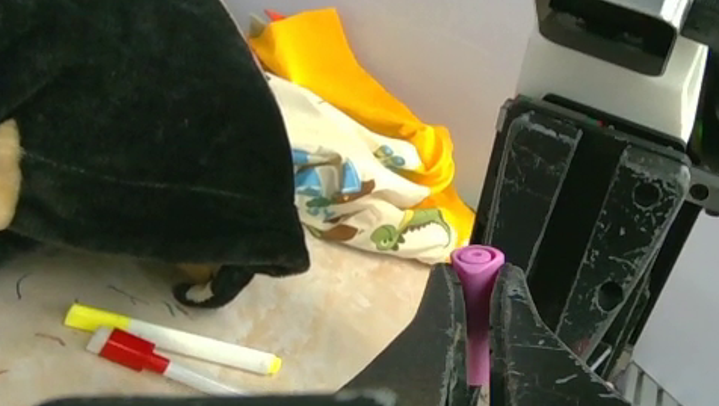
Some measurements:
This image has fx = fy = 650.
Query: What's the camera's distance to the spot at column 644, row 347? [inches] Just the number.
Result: 28.3
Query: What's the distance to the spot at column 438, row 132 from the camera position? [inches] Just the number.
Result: 27.4
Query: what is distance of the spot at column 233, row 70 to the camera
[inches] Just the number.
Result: 14.3
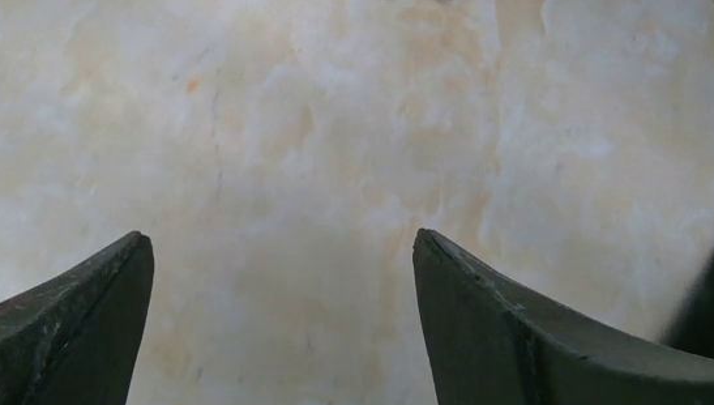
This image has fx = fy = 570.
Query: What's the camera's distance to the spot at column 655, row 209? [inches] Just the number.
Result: 11.8
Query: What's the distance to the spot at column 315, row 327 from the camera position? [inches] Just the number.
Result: 10.1
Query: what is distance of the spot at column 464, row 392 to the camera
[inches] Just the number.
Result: 4.4
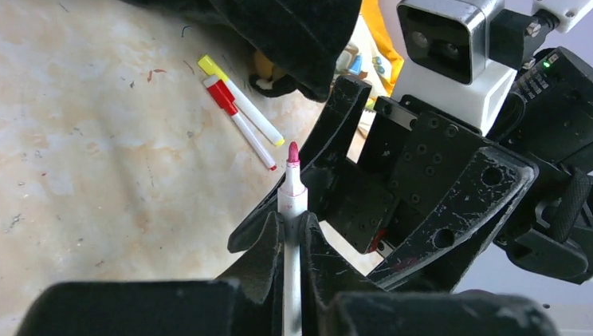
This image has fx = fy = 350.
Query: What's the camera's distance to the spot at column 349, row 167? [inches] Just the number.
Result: 8.7
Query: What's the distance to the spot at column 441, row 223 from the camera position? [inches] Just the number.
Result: 6.1
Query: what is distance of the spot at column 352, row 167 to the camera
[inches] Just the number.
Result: 8.6
